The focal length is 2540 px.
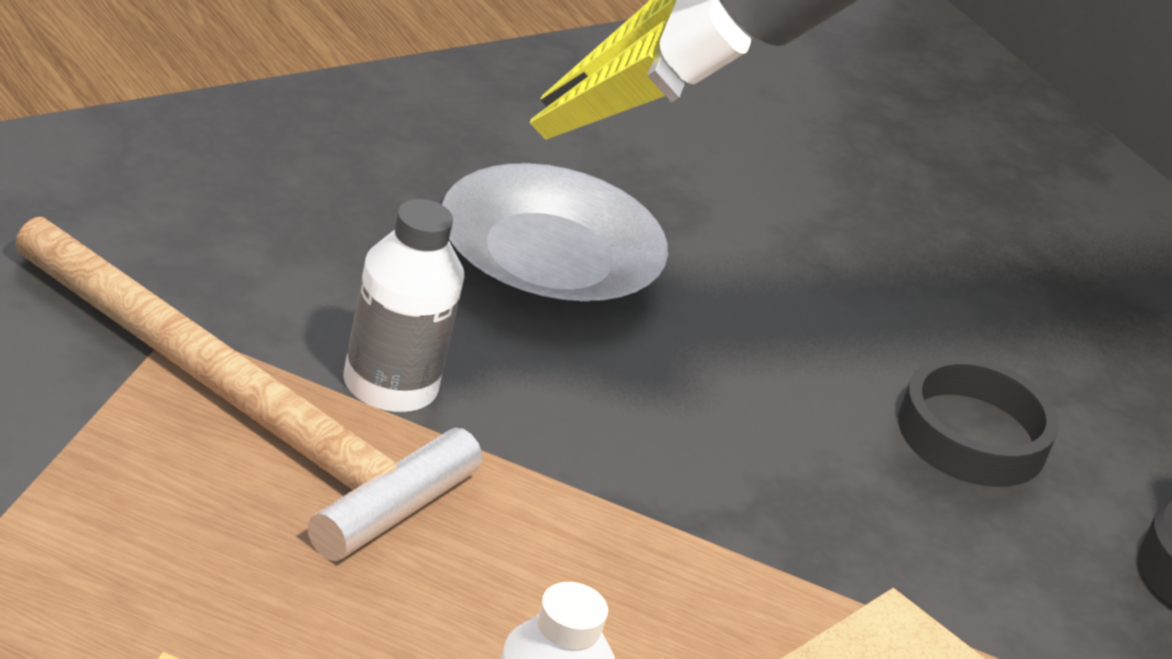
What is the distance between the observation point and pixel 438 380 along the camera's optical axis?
142.2 centimetres

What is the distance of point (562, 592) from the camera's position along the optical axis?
115.9 centimetres

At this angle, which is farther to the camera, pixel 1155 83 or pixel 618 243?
pixel 1155 83

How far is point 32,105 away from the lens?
3007 mm

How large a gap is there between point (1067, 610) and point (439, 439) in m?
0.359

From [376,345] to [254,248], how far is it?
154mm

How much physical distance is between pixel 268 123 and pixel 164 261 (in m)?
0.171

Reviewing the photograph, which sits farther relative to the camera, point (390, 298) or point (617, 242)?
point (617, 242)

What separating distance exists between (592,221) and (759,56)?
0.284m

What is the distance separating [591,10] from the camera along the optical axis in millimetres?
3469

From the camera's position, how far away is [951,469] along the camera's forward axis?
1472 mm

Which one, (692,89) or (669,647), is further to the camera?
(692,89)

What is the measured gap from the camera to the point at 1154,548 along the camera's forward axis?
1422 mm

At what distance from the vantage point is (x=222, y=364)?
4.522 feet

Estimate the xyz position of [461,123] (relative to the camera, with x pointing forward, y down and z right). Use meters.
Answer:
(1.666, -0.135, -0.081)

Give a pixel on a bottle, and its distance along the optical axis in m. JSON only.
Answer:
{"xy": [406, 311], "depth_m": 1.374}

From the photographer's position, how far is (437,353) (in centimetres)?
140.2

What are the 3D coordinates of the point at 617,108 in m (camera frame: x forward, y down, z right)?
(1.242, -0.108, 0.015)
